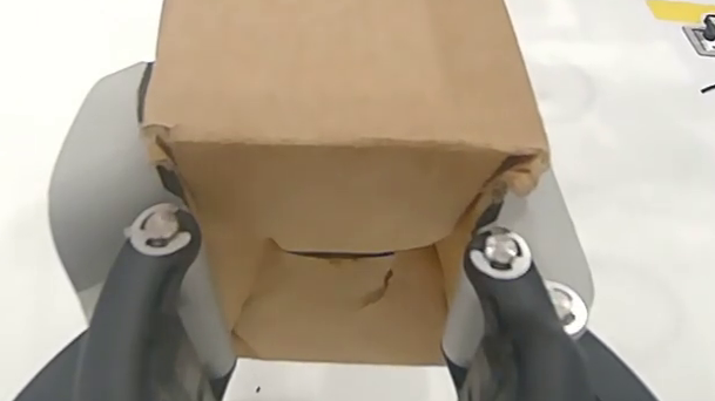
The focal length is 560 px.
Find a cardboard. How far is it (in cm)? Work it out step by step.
Position in the image: (338, 108)
Opposite edges: (142, 124), (541, 124)
Apparent size = 541 - 142 = 399 px
Physical size ~ 6.6 cm
Distance = focal length * physical size / apparent size = 560 * 6.6 / 399 = 9.3 cm
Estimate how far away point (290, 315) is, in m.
0.122
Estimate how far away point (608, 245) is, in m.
0.307
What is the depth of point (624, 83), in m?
0.407
